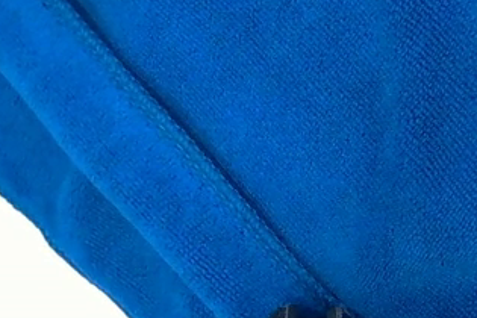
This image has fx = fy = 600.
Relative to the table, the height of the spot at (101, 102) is 16mm.
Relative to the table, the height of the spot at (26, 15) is 17mm.
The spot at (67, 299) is 0mm above the table.
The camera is 137mm above the table.
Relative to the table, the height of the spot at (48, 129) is 17mm.
